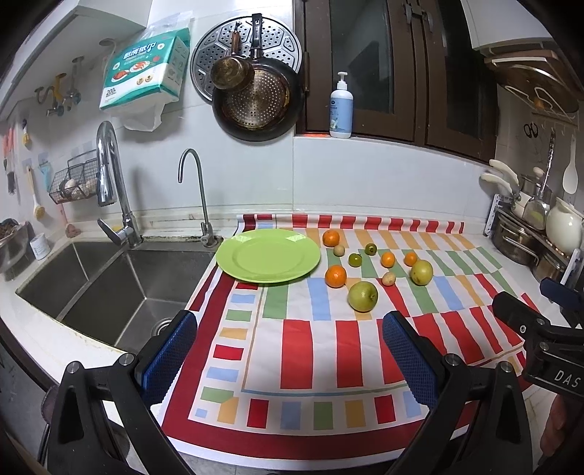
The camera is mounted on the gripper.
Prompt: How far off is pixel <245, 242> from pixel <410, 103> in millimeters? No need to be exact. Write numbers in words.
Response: Six hundred twenty-nine millimetres.

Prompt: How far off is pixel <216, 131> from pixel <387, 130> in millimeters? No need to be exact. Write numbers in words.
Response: Four hundred eighty-six millimetres.

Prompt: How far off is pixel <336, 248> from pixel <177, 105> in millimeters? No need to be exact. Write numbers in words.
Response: Five hundred sixty-eight millimetres.

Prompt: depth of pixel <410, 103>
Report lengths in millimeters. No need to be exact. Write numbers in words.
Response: Four hundred ninety-seven millimetres.

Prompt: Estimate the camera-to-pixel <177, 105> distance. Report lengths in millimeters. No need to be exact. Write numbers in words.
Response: Four hundred sixty-seven millimetres.

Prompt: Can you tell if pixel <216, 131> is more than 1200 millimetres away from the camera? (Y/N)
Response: N.

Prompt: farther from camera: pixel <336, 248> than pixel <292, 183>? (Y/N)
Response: N.

